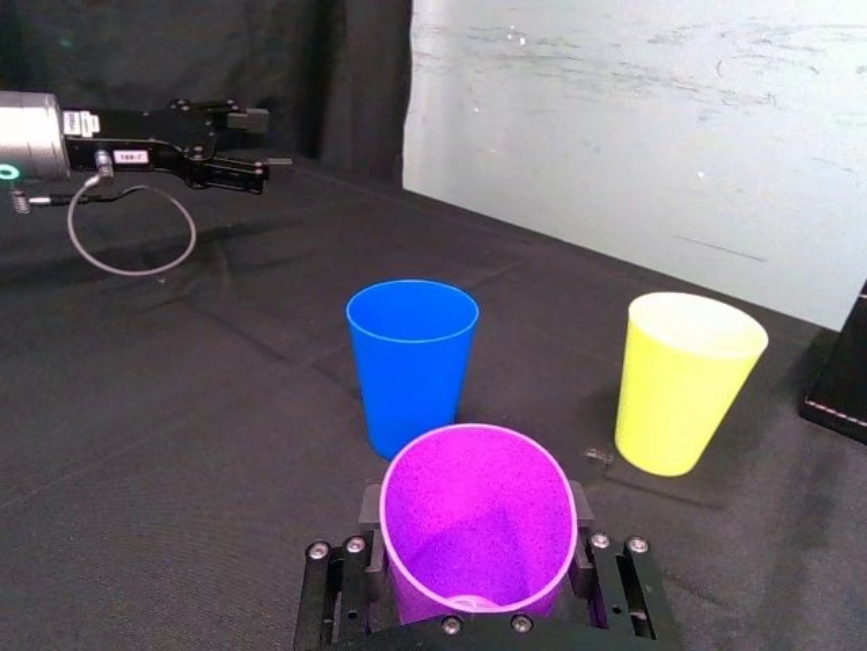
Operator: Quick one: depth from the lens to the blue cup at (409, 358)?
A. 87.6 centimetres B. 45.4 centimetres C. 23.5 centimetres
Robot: C.
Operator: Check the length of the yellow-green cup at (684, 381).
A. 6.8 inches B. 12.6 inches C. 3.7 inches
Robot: C.
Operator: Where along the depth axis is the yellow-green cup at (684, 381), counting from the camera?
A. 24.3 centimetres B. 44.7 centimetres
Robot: A.
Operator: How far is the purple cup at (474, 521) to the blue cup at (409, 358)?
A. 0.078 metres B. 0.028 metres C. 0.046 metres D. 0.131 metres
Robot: A.
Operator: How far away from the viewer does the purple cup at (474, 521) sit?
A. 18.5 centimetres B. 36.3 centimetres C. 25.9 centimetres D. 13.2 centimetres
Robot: A.
